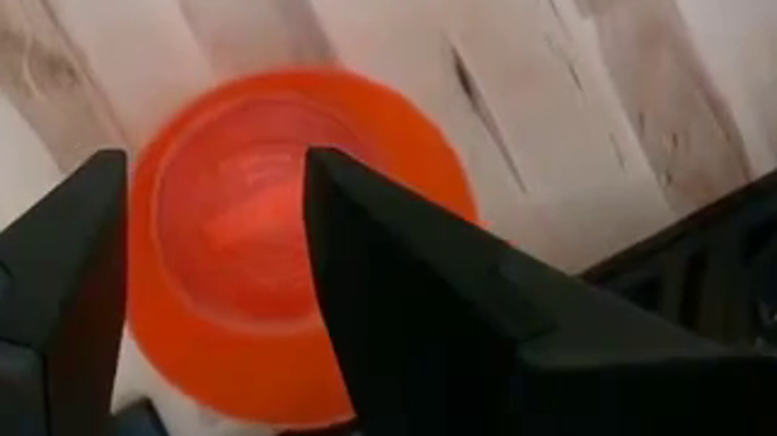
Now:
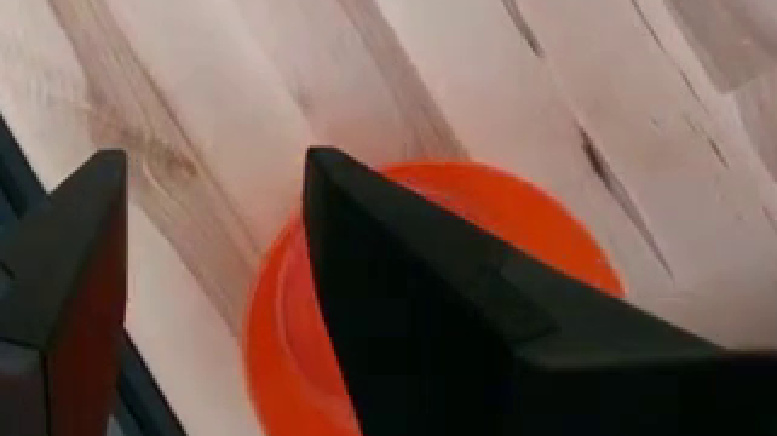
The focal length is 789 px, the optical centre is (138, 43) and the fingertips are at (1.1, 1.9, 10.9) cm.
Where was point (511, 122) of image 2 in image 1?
[388, 36]
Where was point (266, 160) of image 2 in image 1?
[147, 66]
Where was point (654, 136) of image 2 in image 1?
[519, 58]
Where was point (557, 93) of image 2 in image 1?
[433, 11]
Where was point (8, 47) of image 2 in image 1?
out of view
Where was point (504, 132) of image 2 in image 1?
[381, 46]
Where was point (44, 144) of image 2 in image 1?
out of view
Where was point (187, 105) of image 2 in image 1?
[70, 8]
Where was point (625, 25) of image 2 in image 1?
out of view
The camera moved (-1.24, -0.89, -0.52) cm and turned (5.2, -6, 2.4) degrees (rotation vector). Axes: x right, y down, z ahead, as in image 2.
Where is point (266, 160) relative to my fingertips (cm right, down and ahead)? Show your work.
Same point in image 1: (147, 66)
Lens distortion: small
With the camera's turn undone = (147, 66) rotated by (-5.2, 6, -2.4) degrees = (233, 136)
Shift in x = 233 - 266 = -33 px
Pixels from centre = 233 - 138 = 95 px
Depth = (focal length * move right - pixels from centre * move ahead) / shift = (789 * (-1.24) - 95 * (-0.52)) / (-33) = (-978.36 - (-49.4)) / (-33) = -928.96 / (-33) = 28.2 cm
Right of the camera = (x - centre x) * depth / focal length = (266 - 138) * 28.2 / 789 = 4.6 cm
Down from the camera = (y - centre y) * depth / focal length = (160 - 43) * 28.2 / 789 = 4.2 cm
From the fingertips = (right, down, depth) - fingertips = (4.6, 4.2, 28.2) - (1.1, 1.9, 10.9) = (3.5, 2.3, 17.3) cm
Between the fingers? no
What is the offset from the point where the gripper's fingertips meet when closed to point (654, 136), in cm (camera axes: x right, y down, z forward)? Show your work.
Same point in image 1: (519, 58)
Lens distortion: small, but there's too little parallax to triangulate reliably
Depth: about 27.9 cm
Right of the camera: about 18.5 cm
Down from the camera: about 3.3 cm
From the fingertips = (right, down, depth) - fingertips = (18.5, 3.3, 27.9) - (1.1, 1.9, 10.9) = (17.4, 1.4, 17.0) cm
Between the fingers? no
